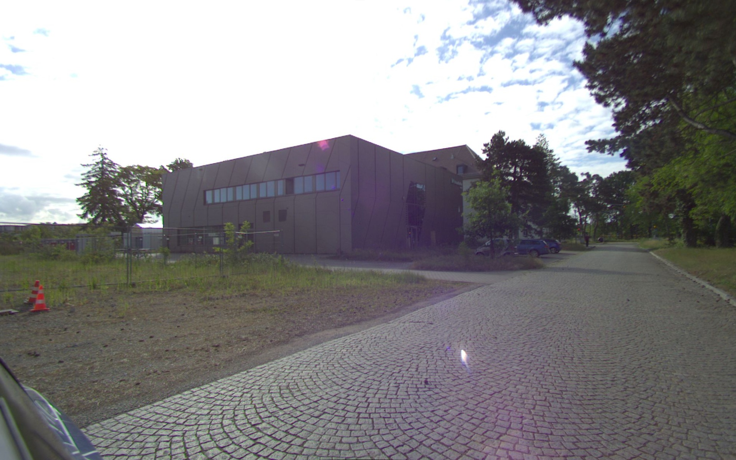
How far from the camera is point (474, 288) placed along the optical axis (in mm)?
11629

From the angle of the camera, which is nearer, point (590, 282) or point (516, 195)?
point (590, 282)

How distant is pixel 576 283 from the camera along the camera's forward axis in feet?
40.8

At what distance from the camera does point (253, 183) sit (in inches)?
1547

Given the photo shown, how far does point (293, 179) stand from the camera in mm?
37917

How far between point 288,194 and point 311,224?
4738mm

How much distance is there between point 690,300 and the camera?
355 inches

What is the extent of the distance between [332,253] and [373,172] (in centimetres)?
844

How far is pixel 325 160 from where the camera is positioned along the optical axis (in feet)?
111

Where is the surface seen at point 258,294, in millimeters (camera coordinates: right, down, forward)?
(-2849, 1770, 10485)

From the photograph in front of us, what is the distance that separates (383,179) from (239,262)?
65.4ft

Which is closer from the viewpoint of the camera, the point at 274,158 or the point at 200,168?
the point at 274,158

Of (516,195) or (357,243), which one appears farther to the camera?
(516,195)

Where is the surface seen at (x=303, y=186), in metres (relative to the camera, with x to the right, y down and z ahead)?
(-6.04, -4.18, 39.11)

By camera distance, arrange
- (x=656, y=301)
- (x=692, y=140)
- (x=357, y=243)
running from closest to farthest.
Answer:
(x=656, y=301)
(x=692, y=140)
(x=357, y=243)

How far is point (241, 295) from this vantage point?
33.7 ft

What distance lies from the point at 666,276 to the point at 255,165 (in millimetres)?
34291

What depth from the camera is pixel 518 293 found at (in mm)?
10354

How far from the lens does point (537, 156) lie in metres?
58.0

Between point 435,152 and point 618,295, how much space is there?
71073mm

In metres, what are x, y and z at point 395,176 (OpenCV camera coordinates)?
(3.37, -5.09, 38.63)

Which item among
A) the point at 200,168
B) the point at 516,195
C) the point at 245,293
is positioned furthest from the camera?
the point at 516,195

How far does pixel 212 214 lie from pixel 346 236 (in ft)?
61.9
